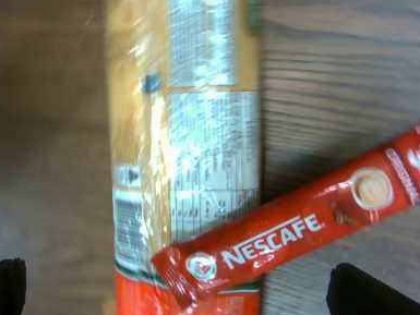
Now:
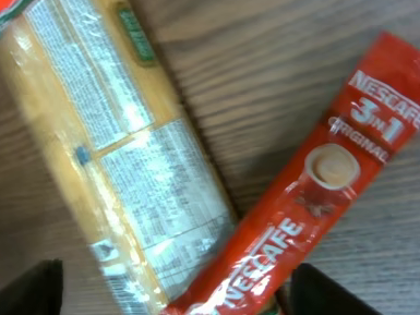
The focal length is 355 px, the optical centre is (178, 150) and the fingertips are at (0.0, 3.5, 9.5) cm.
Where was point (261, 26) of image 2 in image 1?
[360, 47]
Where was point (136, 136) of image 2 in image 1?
[213, 90]
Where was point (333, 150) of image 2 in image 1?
[379, 176]
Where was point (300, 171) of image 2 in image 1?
[344, 181]
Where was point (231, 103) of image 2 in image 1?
[301, 99]
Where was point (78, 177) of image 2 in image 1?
[137, 100]
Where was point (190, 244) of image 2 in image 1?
[214, 202]
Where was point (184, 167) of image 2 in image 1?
[242, 135]
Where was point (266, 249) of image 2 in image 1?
[283, 232]
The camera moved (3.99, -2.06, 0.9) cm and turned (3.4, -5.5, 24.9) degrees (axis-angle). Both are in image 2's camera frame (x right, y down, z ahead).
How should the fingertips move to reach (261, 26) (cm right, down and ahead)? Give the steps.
Match in image 1: (360, 47)
Lens distortion: small
With the camera's turn undone = (360, 47) rotated by (-3.4, 5.5, -24.9) degrees = (341, -11)
Disparity in x = 341 - 261 = 80 px
Pixels from centre = 341 - 178 = 163 px
Depth = (focal length * move right - pixels from centre * move ahead) / disparity = (355 * 3.99 - 163 * 0.9) / 80 = (1416.45 - 146.7) / 80 = 1269.75 / 80 = 15.9 cm
Right of the camera = (x - centre x) * depth / focal length = (261 - 178) * 15.9 / 355 = 3.7 cm
Down from the camera = (y - centre y) * depth / focal length = (26 - 150) * 15.9 / 355 = -5.6 cm
Offset = (right, down, depth) - fingertips = (3.7, -5.6, 15.9) - (0.0, 3.5, 9.5) = (3.7, -9.1, 6.4) cm
Would closing now pinch that exact spot? no
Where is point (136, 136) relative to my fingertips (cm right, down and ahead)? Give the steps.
Match in image 1: (213, 90)
Lens distortion: small
With the camera's turn undone = (213, 90) rotated by (-3.4, 5.5, -24.9) degrees = (222, 94)
Disparity in x = 222 - 136 = 86 px
Pixels from centre = 222 - 178 = 44 px
Depth = (focal length * move right - pixels from centre * move ahead) / disparity = (355 * 3.99 - 44 * 0.9) / 86 = (1416.45 - 39.6) / 86 = 1376.85 / 86 = 16.0 cm
Right of the camera = (x - centre x) * depth / focal length = (136 - 178) * 16.0 / 355 = -1.9 cm
Down from the camera = (y - centre y) * depth / focal length = (136 - 150) * 16.0 / 355 = -0.6 cm
Offset = (right, down, depth) - fingertips = (-1.9, -0.6, 16.0) - (0.0, 3.5, 9.5) = (-1.9, -4.1, 6.5) cm
Would closing now pinch that exact spot? no
